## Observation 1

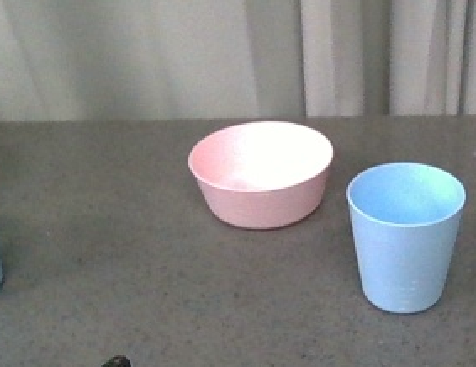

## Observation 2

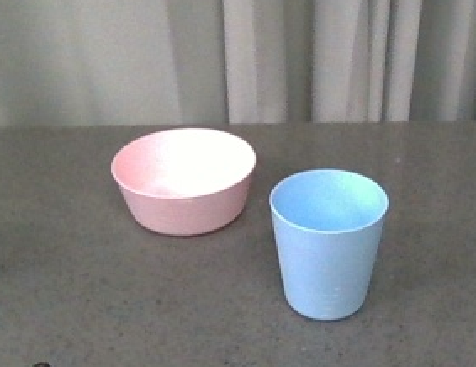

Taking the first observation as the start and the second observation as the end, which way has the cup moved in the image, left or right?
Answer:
left
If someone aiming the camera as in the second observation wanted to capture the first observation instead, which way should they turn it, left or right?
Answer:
left
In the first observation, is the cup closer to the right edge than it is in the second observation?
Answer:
yes
